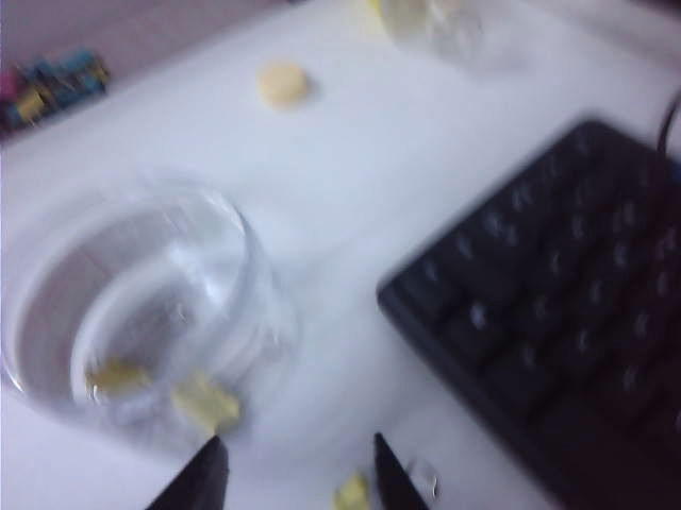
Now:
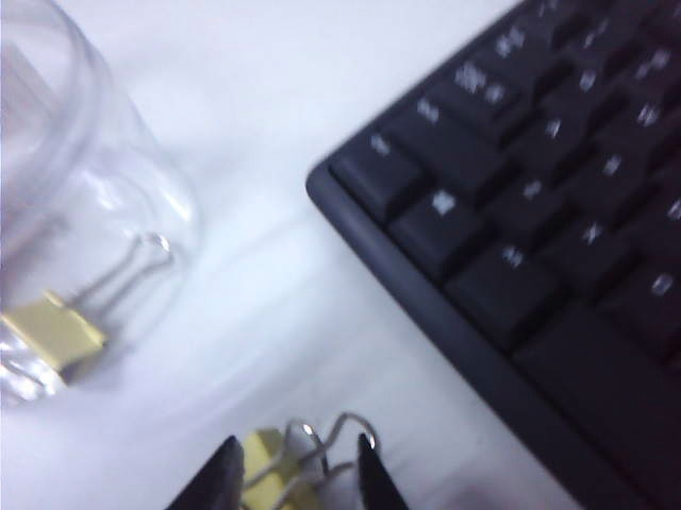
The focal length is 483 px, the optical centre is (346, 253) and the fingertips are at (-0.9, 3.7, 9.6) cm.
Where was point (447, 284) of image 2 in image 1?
[481, 374]
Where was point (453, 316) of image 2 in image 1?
[486, 396]
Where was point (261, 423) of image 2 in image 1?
[357, 466]
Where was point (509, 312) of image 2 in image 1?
[524, 396]
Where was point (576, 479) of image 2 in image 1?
out of view
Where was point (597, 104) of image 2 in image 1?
[584, 251]
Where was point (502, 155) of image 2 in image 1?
[518, 284]
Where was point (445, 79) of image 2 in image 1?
[475, 225]
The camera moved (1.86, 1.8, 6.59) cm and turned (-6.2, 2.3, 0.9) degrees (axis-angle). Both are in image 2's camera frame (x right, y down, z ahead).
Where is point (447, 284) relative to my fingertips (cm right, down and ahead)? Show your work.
Match in image 1: (481, 374)
Lens distortion: small
Without the rotation = (481, 374) rotated by (6.2, -2.3, -0.9) degrees = (459, 317)
Shift in y = 317 − 284 = 33 px
Pixels from centre = 317 − 253 = 64 px
Depth = (focal length × move down − pixels from centre × move ahead) / shift = (483 × 1.8 − 64 × 6.59) / 33 = (869.4 − 421.76) / 33 = 447.64 / 33 = 13.6 cm
Right of the camera = (x − centre x) × depth / focal length = (447 − 346) × 13.6 / 483 = 2.8 cm
Down from the camera = (y − centre y) × depth / focal length = (284 − 253) × 13.6 / 483 = 0.9 cm
From the fingertips = (right, down, depth) − fingertips = (2.8, 0.9, 13.6) − (-0.9, 3.7, 9.6) = (3.7, -2.8, 4.0) cm
Is that point where the fingertips would close? no
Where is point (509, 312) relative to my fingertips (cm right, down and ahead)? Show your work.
Match in image 1: (524, 396)
Lens distortion: small
Without the rotation = (524, 396) rotated by (6.2, -2.3, -0.9) degrees = (500, 337)
Shift in y = 337 − 312 = 25 px
Pixels from centre = 337 − 253 = 84 px
Depth = (focal length × move down − pixels from centre × move ahead) / shift = (483 × 1.8 − 84 × 6.59) / 25 = (869.4 − 553.56) / 25 = 315.84 / 25 = 12.6 cm
Right of the camera = (x − centre x) × depth / focal length = (509 − 346) × 12.6 / 483 = 4.3 cm
Down from the camera = (y − centre y) × depth / focal length = (312 − 253) × 12.6 / 483 = 1.5 cm
From the fingertips = (right, down, depth) − fingertips = (4.3, 1.5, 12.6) − (-0.9, 3.7, 9.6) = (5.2, -2.2, 3.0) cm
Is that point where the fingertips would close? no
